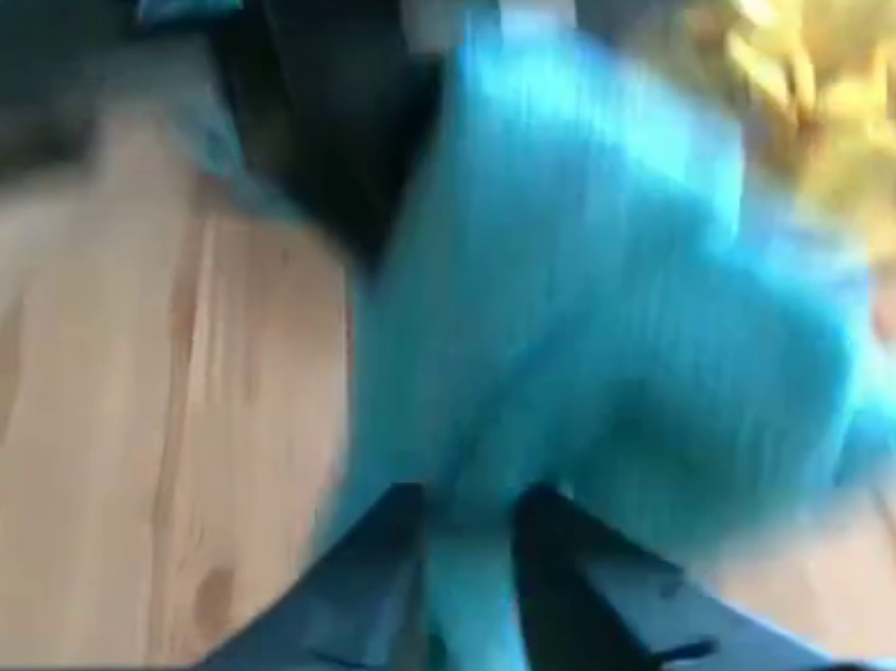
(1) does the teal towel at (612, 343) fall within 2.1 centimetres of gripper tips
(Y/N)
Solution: N
